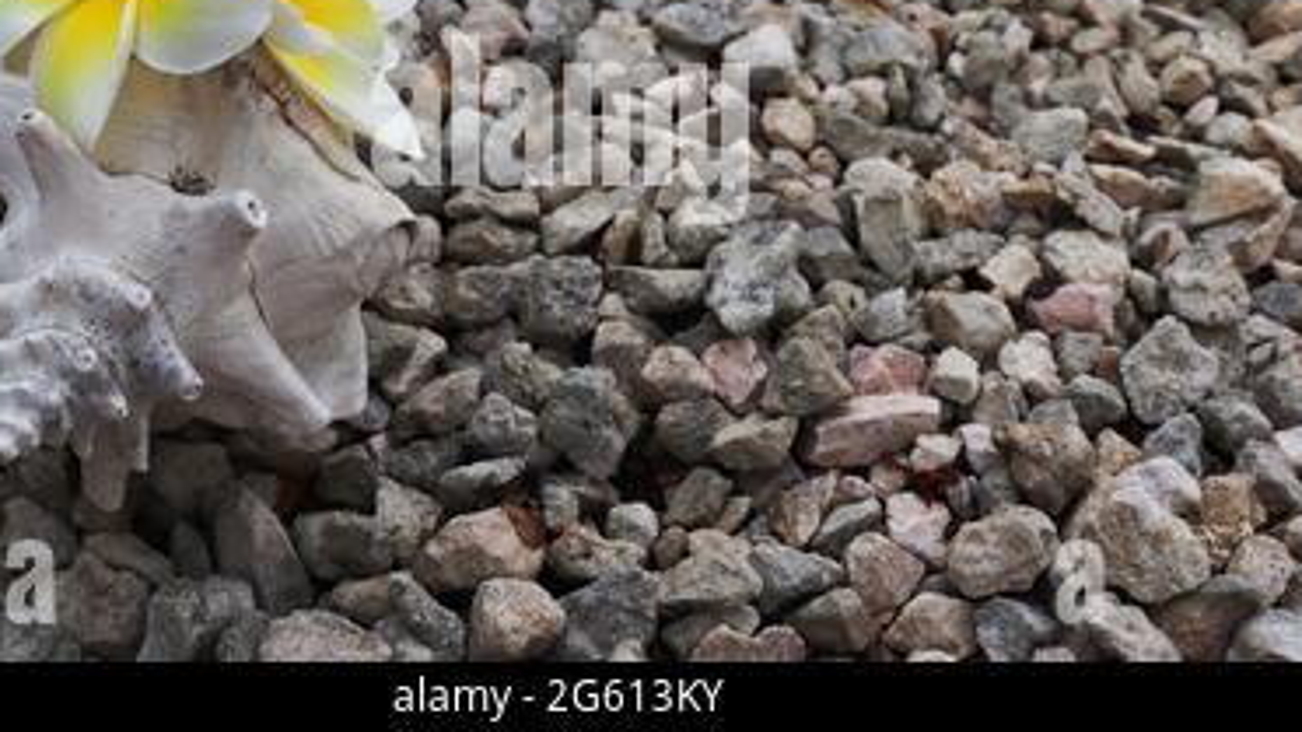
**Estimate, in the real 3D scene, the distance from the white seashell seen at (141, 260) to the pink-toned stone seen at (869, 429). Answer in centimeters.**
19.8 centimetres

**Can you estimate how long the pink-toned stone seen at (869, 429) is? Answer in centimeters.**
3.6 centimetres

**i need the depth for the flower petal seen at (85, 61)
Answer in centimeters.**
64.3 centimetres

